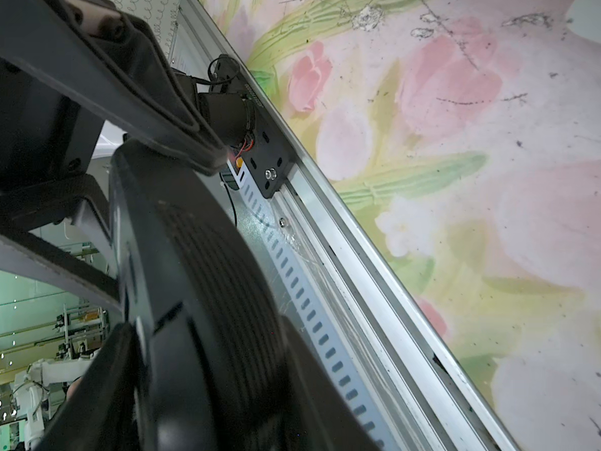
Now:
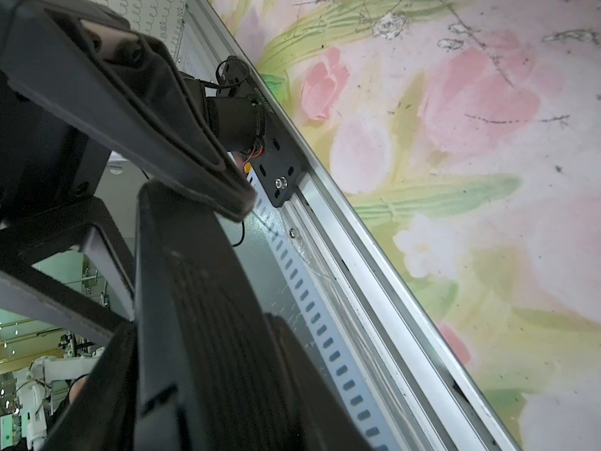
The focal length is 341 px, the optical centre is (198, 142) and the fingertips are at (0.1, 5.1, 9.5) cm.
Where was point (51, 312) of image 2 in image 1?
[41, 269]
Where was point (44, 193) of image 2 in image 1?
[37, 166]
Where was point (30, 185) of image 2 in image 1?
[23, 158]
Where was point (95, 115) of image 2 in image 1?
[75, 79]
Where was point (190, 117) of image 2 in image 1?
[169, 88]
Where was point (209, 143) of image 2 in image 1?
[186, 109]
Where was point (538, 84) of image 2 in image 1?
[500, 66]
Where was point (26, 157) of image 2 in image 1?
[17, 130]
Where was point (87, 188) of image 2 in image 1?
[79, 165]
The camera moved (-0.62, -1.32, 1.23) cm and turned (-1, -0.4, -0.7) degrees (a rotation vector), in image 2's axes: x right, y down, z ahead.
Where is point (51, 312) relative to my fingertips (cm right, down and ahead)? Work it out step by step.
Same point in image 1: (41, 269)
Lens distortion: small
Without the rotation = (41, 269) rotated by (1, 0.4, 0.7) degrees = (43, 260)
Parallax in y = 260 - 312 = -52 px
Pixels from centre = 260 - 142 = 118 px
Depth = (focal length * move down - pixels from centre * move ahead) / parallax = (341 * (-1.32) - 118 * 1.23) / (-52) = (-450.12 - 145.14) / (-52) = -595.26 / (-52) = 11.4 cm
Right of the camera ~ -4.9 cm
Down from the camera ~ 5.3 cm
From the fingertips = (right, down, depth) - fingertips = (-4.9, 5.3, 11.4) - (0.1, 5.1, 9.5) = (-5.0, 0.2, 1.9) cm
Would the fingertips close on that exact spot? no
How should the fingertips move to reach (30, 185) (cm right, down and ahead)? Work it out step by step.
Same point in image 1: (23, 158)
Lens distortion: small
Without the rotation = (23, 158) rotated by (1, 0.4, 0.7) degrees = (26, 150)
Parallax in y = 150 - 185 = -35 px
Pixels from centre = 150 - 142 = 8 px
Depth = (focal length * move down - pixels from centre * move ahead) / parallax = (341 * (-1.32) - 8 * 1.23) / (-35) = (-450.12 - 9.84) / (-35) = -459.96 / (-35) = 13.1 cm
Right of the camera = (x - centre x) * depth / focal length = (30 - 198) * 13.1 / 341 = -6.5 cm
Down from the camera = (y - centre y) * depth / focal length = (185 - 142) * 13.1 / 341 = 1.7 cm
From the fingertips = (right, down, depth) - fingertips = (-6.5, 1.7, 13.1) - (0.1, 5.1, 9.5) = (-6.6, -3.4, 3.6) cm
Would the fingertips close on that exact spot? no
